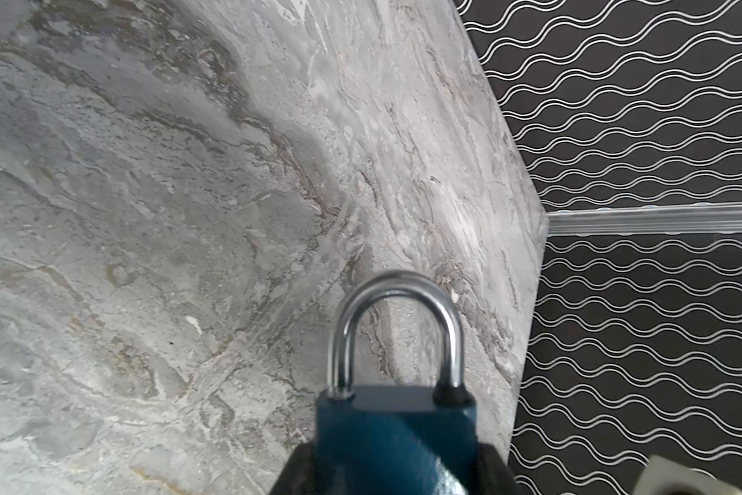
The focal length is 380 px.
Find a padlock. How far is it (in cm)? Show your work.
Location: (394, 453)
Endpoints: (316, 422), (475, 422)
Apparent size = 475 - 316 = 159 px
True size ≈ 3.6 cm
Depth = focal length * true size / apparent size = 380 * 3.6 / 159 = 8.6 cm
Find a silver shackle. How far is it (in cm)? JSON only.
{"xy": [394, 284], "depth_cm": 8.9}
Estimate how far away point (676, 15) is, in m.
0.47
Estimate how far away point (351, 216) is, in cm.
35.3
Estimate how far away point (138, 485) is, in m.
0.22
